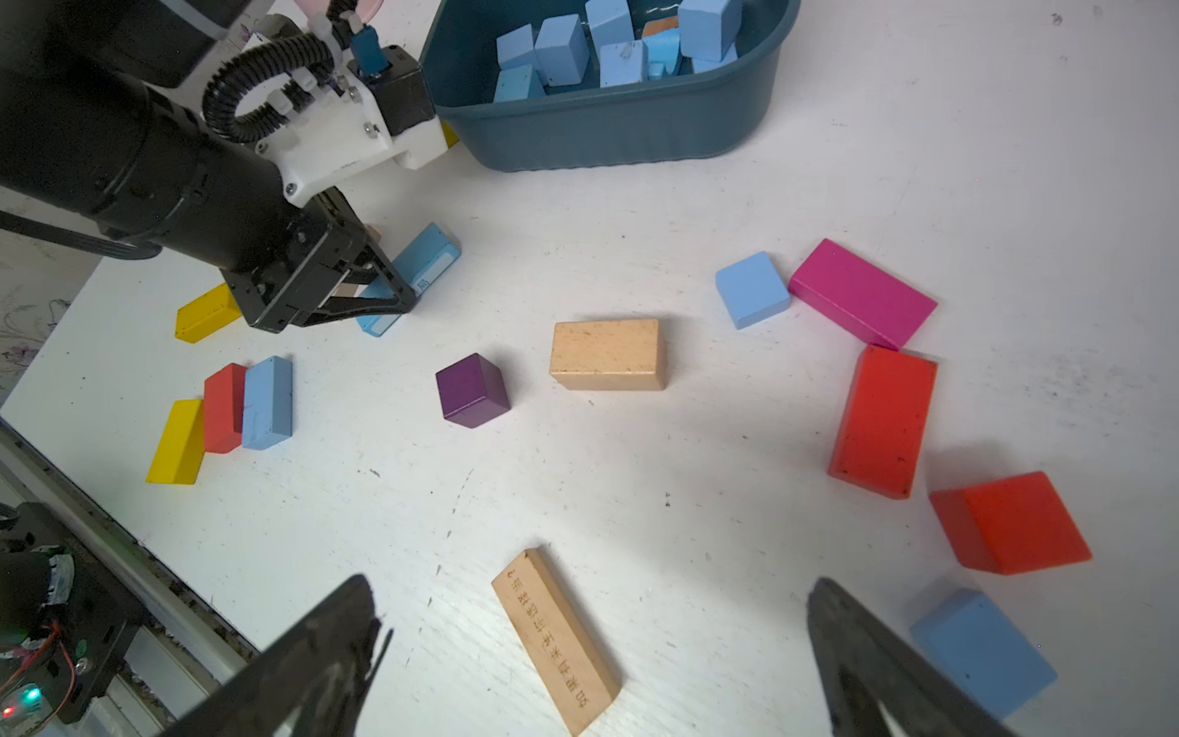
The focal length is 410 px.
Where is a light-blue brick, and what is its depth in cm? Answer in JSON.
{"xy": [268, 418], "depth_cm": 29.5}
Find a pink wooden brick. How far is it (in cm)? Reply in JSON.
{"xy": [874, 305], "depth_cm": 20.4}
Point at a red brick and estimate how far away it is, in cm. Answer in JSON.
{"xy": [1009, 526], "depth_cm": 15.6}
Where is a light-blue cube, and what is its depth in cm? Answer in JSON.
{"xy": [968, 638], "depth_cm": 15.9}
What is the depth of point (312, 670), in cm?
7.6
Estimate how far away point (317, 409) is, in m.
0.306
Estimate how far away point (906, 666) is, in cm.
6.8
